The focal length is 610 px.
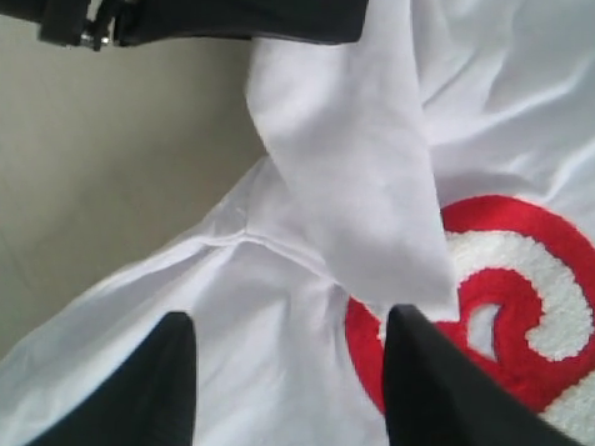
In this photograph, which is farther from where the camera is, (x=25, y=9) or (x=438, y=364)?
(x=25, y=9)

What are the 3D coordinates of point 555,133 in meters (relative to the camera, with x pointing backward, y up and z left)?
(-0.208, 0.030, -0.087)

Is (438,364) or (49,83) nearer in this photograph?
(438,364)

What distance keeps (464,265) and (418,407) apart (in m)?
0.12

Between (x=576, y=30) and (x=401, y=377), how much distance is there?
0.543ft

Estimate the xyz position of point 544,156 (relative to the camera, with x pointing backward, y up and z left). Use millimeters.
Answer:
(-208, 22, -83)

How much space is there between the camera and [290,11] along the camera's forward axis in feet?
0.49

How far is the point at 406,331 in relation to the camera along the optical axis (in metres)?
0.10

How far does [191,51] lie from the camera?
243 millimetres

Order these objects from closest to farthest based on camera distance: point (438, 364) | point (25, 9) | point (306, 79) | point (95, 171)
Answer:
point (438, 364) < point (25, 9) < point (306, 79) < point (95, 171)

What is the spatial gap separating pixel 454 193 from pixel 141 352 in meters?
0.14

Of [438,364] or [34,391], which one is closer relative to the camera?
[438,364]

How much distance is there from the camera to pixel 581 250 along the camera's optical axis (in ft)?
0.67

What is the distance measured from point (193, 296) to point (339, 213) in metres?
0.06

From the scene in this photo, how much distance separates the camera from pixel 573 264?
0.671 ft

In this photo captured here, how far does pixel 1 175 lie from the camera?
0.805 ft

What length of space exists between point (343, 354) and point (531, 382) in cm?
6.0

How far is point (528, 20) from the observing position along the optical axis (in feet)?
0.72

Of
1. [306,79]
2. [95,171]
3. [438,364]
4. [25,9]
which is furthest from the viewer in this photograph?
[95,171]

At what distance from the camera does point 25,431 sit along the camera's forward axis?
0.680ft

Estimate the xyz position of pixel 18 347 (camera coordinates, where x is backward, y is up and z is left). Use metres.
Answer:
(-0.222, -0.044, 0.099)

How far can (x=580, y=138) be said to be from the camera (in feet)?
0.68

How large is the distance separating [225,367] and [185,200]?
63 mm
